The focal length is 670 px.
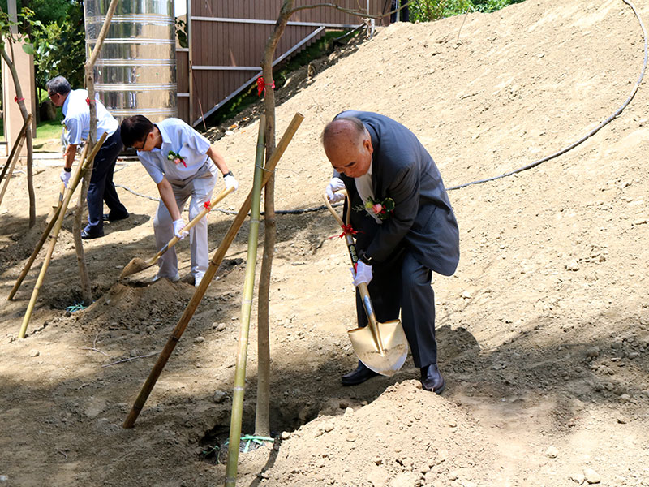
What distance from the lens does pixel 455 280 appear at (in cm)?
484

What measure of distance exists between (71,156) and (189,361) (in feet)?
11.7

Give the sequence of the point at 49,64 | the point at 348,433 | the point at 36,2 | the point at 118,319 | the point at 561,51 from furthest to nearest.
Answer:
the point at 36,2 → the point at 49,64 → the point at 561,51 → the point at 118,319 → the point at 348,433

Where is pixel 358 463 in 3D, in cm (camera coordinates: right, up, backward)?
(14, -91, -279)

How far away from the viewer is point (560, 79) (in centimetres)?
693

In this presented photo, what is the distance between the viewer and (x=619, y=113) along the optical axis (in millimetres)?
5871

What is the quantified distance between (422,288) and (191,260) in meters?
3.27

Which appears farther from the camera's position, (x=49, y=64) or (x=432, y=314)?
(x=49, y=64)

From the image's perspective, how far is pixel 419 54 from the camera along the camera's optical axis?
9539 mm

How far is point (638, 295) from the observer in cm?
373

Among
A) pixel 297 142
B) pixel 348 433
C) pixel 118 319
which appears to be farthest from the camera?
pixel 297 142

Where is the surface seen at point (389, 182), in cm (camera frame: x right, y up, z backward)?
(30, 28, -305)

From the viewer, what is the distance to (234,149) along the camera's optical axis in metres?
9.78

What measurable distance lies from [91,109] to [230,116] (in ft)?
21.2

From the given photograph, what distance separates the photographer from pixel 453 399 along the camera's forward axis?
3.22 meters

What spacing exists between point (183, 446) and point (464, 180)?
12.9 feet

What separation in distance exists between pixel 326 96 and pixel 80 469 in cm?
759

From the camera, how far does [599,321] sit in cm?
364

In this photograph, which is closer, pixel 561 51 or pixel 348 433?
pixel 348 433

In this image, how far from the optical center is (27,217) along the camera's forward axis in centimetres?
876

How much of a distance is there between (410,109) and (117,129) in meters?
3.46

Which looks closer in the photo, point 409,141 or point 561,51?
point 409,141

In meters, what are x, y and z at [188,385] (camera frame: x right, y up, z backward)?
(-0.81, -0.84, -3.98)
